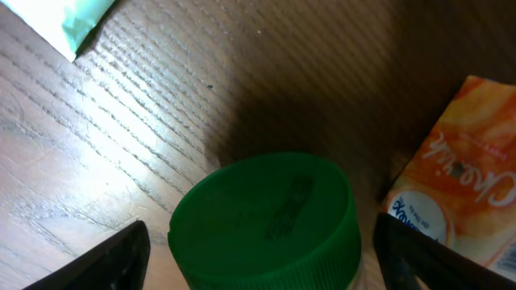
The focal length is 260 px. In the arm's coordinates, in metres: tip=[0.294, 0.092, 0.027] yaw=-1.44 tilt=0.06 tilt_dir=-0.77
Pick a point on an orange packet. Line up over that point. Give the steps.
Orange packet: pixel (450, 197)
Spot straight below the gripper: (251, 183)
Gap right in the image ≈ 0.072 m
Gap up in the image ≈ 0.014 m (measured in the arm's xy plane; from this camera angle, the point appears below the landing spot)
Image right, in the arm's axes = (cos(yaw), sin(yaw)) = (cos(-1.44), sin(-1.44)) = (0.130, -0.991)
Image up, in the arm's axes = (-sin(yaw), cos(yaw)) = (0.991, 0.130)
Move = gap right × image right + gap up × image up = 0.072 × (0.130, -0.991) + 0.014 × (0.991, 0.130) = (0.023, -0.070) m
Target = tip + move = (0.294, 0.092) + (0.023, -0.070) = (0.317, 0.022) m
Distance to move = √(0.023² + (-0.070)²) = 0.074 m
Lined up already (within 0.02 m)? 0.074 ≥ 0.02, so no
